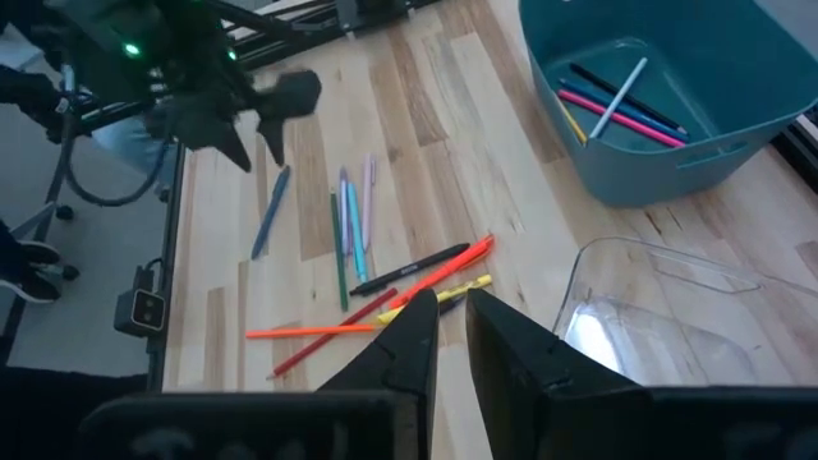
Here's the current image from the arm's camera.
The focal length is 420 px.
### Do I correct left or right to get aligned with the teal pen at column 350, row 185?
left

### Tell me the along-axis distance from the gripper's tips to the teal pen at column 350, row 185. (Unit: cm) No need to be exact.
approx. 43 cm

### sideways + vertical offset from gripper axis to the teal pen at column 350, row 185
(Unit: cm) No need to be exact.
9 cm to the left, then 8 cm down

